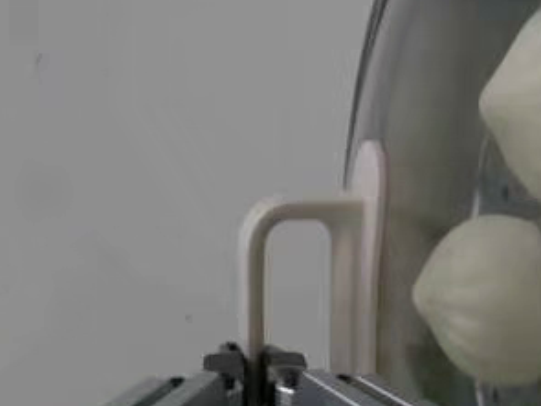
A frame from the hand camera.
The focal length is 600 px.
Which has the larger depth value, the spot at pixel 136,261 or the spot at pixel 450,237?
the spot at pixel 136,261
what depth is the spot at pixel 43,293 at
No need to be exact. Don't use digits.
five hundred twenty-five millimetres
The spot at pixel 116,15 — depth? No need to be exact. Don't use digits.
five hundred fourteen millimetres
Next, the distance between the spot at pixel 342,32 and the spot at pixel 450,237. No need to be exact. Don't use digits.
two hundred ninety-two millimetres
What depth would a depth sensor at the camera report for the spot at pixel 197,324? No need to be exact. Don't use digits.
five hundred thirty-five millimetres
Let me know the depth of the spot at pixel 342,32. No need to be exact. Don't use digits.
five hundred twenty-six millimetres
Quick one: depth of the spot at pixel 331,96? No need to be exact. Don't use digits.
five hundred thirty millimetres
